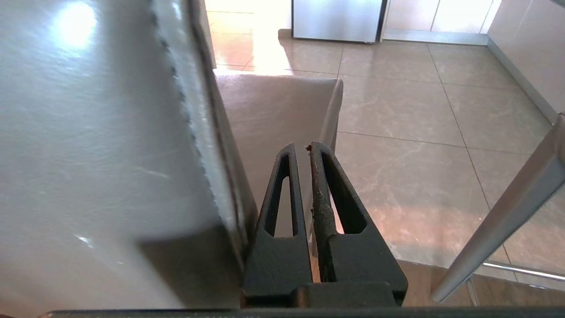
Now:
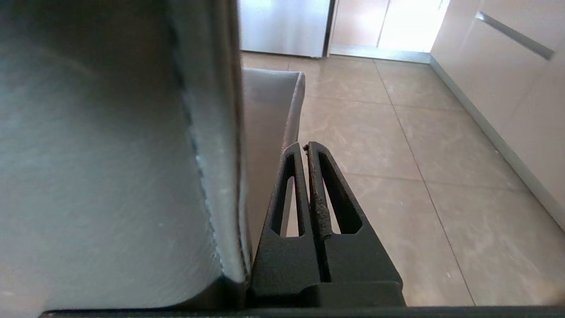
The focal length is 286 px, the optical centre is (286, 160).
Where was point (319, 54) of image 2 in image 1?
[373, 40]
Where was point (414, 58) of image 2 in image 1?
[470, 40]
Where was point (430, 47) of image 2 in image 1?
[487, 29]
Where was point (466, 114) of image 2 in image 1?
[520, 92]
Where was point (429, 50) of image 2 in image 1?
[486, 32]
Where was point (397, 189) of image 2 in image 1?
[439, 152]
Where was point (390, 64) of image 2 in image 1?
[444, 47]
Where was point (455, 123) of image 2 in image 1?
[506, 99]
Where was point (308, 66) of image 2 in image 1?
[362, 50]
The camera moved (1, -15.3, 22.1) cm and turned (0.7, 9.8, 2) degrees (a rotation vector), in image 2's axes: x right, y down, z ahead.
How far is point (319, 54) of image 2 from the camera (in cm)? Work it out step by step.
Same point in image 1: (373, 40)
Lens distortion: small
Without the rotation = (373, 40) rotated by (-0.7, -9.8, -2) degrees = (317, 46)
Parallax in y = 46 - 54 = -8 px, too small to triangulate
Estimated depth ≈ 202.0 cm
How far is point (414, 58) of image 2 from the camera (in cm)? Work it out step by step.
Same point in image 1: (470, 40)
Lens distortion: small
Without the rotation = (470, 40) rotated by (-0.7, -9.8, -2) degrees = (403, 49)
Parallax in x = 403 - 414 = -11 px
Pixels from centre = 403 - 286 = 117 px
Depth = (focal length × move right - pixels from centre × move ahead) / parallax = (286 × 1 - 117 × 22.1) / (-11) = (286 - 2585.7) / (-11) = -2299.7 / (-11) = 209.1 cm
